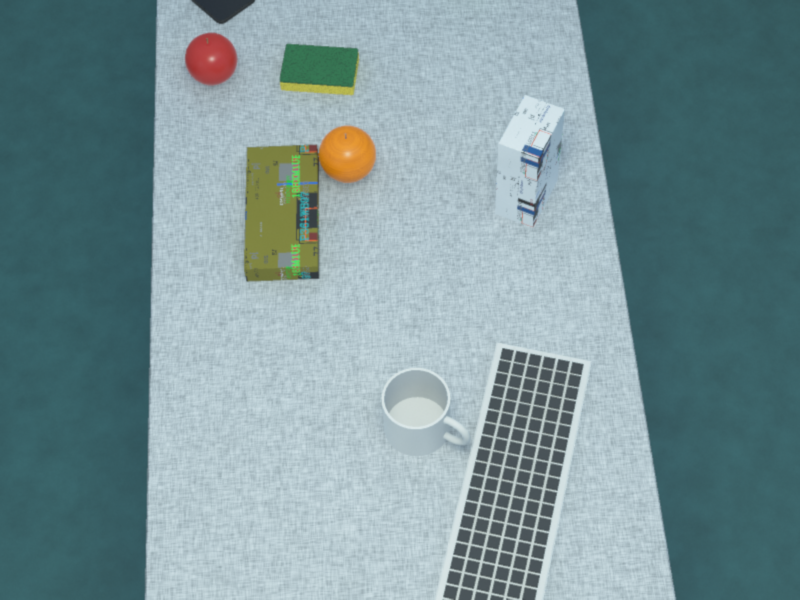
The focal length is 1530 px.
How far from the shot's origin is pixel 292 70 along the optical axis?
229.6 centimetres

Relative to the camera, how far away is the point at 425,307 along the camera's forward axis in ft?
6.920

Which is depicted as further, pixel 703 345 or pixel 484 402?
pixel 703 345

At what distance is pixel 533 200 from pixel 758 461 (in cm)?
99.7

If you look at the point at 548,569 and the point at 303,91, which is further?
the point at 303,91

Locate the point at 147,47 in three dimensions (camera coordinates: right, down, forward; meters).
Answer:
(-0.564, -0.564, 3.417)

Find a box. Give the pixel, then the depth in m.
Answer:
[282,213], 2.154 m

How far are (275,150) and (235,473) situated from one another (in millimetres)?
495

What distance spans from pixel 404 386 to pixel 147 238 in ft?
4.240

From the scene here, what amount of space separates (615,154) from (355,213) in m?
1.178

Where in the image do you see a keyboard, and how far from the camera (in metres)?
(515, 477), 1.960 metres

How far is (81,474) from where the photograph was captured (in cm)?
288.7

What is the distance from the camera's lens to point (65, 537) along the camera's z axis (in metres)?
2.823

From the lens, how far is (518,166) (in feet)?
6.767

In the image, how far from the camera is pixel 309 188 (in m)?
2.175

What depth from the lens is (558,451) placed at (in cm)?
197.4

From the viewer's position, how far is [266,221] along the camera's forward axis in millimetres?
2148

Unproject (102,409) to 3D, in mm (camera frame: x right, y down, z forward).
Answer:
(-575, 212, 2957)

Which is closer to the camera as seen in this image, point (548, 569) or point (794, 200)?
point (548, 569)
